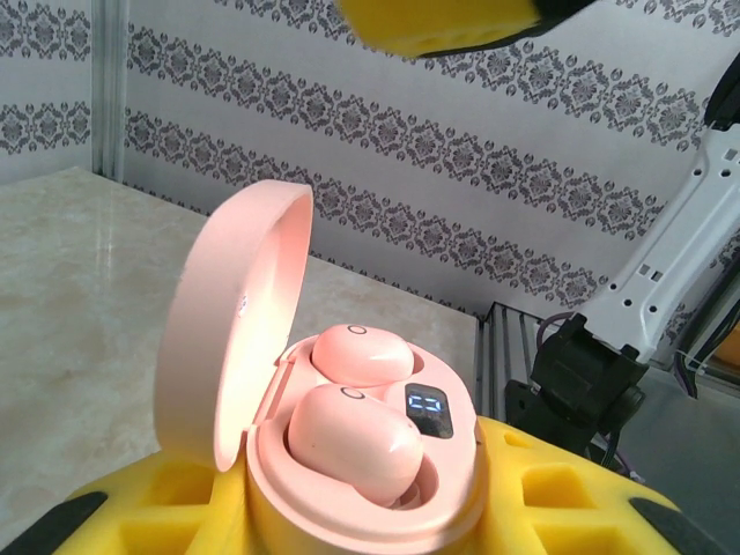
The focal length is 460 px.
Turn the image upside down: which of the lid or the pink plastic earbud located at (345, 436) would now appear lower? the lid
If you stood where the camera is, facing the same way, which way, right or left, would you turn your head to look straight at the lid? left
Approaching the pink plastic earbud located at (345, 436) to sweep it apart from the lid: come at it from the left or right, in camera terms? left
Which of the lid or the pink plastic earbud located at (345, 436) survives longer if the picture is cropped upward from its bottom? the lid
